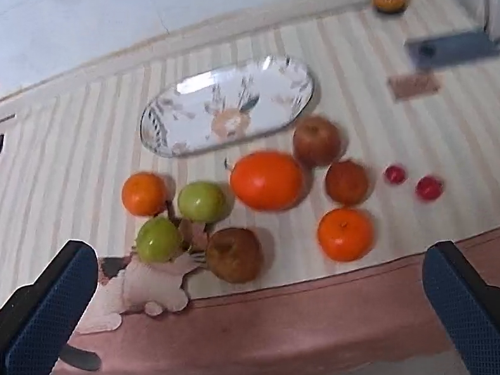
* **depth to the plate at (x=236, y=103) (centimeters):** 60.8
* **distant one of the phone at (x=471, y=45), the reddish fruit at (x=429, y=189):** phone
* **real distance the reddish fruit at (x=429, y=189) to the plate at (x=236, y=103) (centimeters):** 31.7
